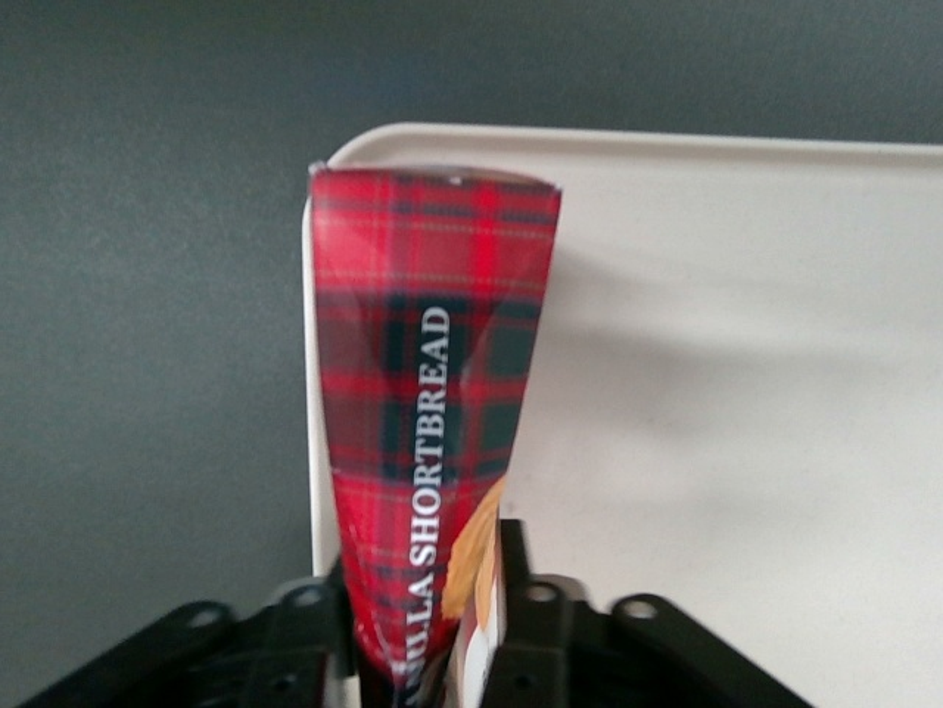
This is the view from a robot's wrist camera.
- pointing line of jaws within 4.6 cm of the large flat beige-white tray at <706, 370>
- no
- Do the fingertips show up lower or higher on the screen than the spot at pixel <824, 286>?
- lower
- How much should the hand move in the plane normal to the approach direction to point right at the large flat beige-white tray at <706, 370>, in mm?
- 98 mm right; 40 mm up
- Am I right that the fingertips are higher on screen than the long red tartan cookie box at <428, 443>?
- no
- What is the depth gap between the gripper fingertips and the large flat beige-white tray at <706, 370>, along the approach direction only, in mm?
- 56 mm
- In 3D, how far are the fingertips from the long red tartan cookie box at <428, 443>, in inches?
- 3.0 in
